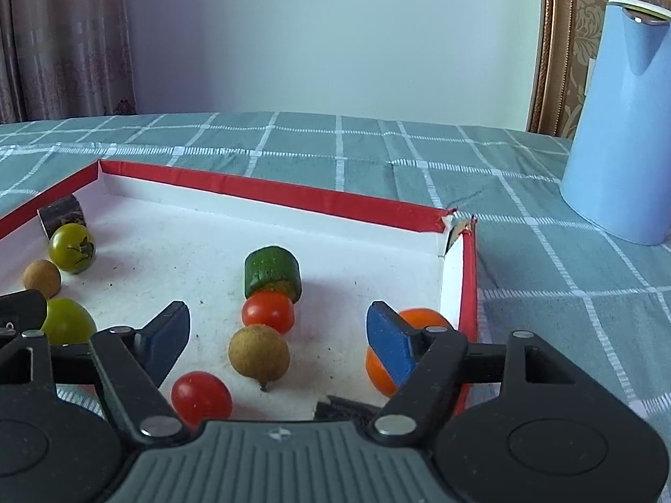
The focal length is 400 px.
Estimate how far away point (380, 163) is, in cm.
41.3
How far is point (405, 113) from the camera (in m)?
1.00
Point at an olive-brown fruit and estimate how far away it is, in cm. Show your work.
Pixel: (257, 352)
Edge pixels: (237, 331), (282, 376)
Size in pixels = sqrt((282 - 237)^2 + (376 - 331)^2) = 64 px
True size ≈ 3.0 cm
Depth = focal length * true size / size in pixels = 400 * 3.0 / 64 = 18.8 cm
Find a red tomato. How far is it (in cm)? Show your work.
Pixel: (272, 309)
Edge pixels: (244, 304), (294, 316)
Size in pixels = sqrt((294 - 244)^2 + (316 - 304)^2) = 51 px
True size ≈ 2.7 cm
Depth = focal length * true size / size in pixels = 400 * 2.7 / 51 = 21.2 cm
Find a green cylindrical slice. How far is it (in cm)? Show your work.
Pixel: (270, 268)
Edge pixels: (245, 274), (299, 274)
Size in pixels = 299 - 245 = 54 px
True size ≈ 3.0 cm
Depth = focal length * true size / size in pixels = 400 * 3.0 / 54 = 22.2 cm
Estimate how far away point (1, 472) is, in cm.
3.7
